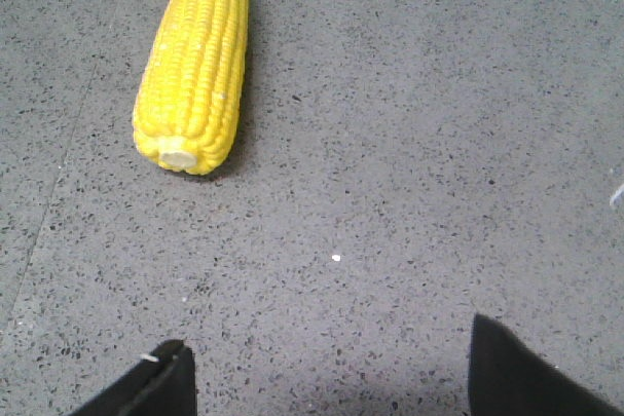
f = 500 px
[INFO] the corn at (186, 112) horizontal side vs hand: Left
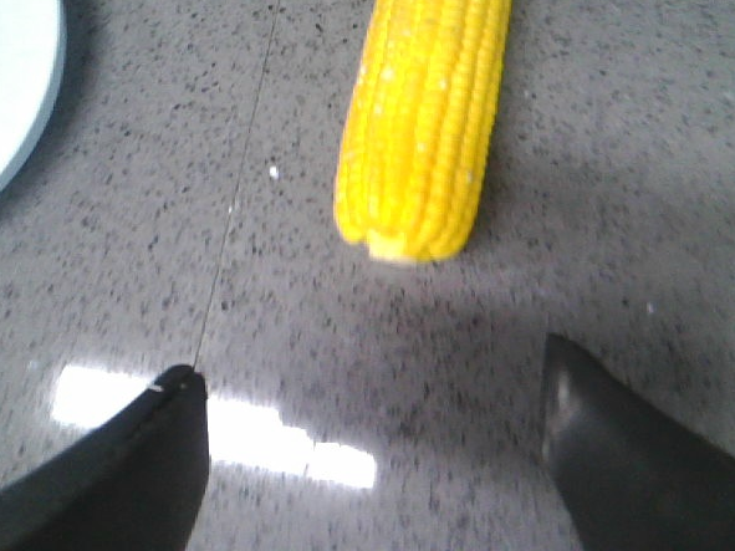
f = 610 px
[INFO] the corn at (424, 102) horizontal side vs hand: Right
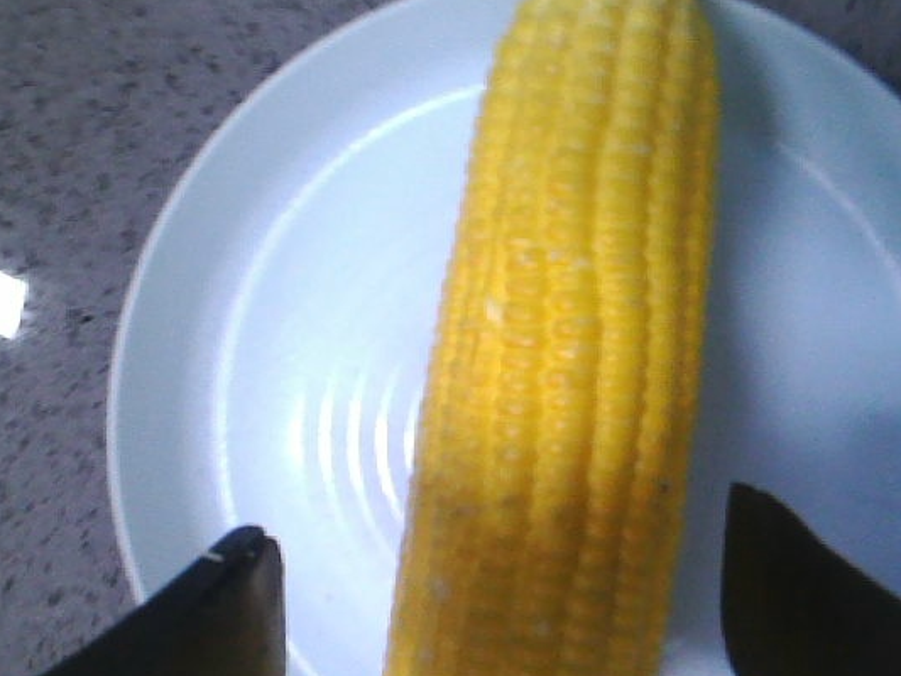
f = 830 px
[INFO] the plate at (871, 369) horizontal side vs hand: Right
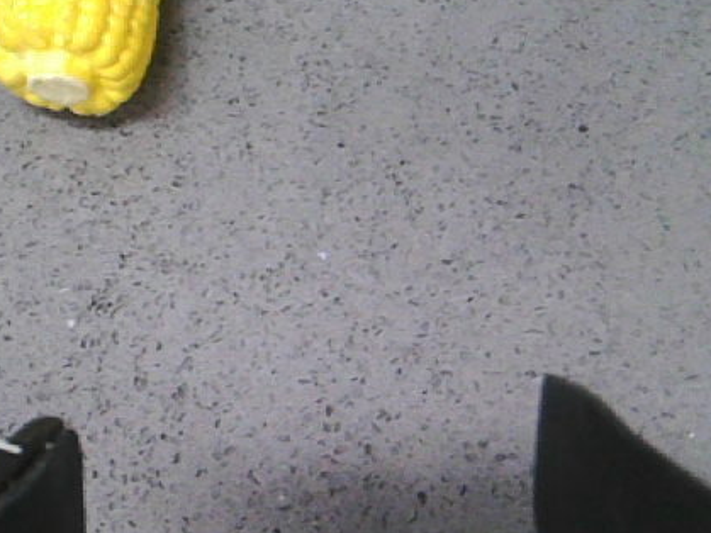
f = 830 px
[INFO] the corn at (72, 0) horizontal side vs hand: Left
